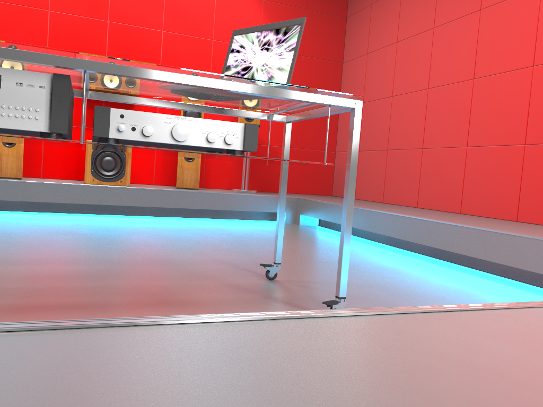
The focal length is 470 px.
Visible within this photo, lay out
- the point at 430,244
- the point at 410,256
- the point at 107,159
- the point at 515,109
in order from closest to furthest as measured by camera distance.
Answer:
the point at 430,244
the point at 410,256
the point at 515,109
the point at 107,159

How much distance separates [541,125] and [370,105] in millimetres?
1994

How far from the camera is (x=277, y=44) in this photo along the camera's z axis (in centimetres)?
164

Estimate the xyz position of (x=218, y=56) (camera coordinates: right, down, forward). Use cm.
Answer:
(-54, -149, 477)

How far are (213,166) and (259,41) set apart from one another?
3203 mm

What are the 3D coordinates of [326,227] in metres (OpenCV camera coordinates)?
(0.49, 0.21, 4.22)

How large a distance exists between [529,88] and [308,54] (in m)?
2.61

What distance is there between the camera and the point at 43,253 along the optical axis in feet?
7.03

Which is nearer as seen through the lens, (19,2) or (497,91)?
(497,91)

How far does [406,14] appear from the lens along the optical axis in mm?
4252

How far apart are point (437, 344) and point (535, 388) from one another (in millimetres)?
118

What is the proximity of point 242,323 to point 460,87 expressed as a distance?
3517 millimetres

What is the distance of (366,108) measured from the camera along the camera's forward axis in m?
4.79

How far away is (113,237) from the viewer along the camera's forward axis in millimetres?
2755

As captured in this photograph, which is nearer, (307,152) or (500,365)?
(500,365)

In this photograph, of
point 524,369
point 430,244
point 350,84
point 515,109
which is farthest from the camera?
point 350,84

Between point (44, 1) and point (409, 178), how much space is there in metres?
3.58

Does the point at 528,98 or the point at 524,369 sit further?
the point at 528,98

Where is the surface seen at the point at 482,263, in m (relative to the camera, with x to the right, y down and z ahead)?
(1.14, 0.33, 2.55)

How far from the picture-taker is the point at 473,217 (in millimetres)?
3247

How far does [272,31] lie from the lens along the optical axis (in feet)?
5.49

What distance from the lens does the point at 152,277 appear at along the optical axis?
183cm

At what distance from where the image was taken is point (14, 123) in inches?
44.2
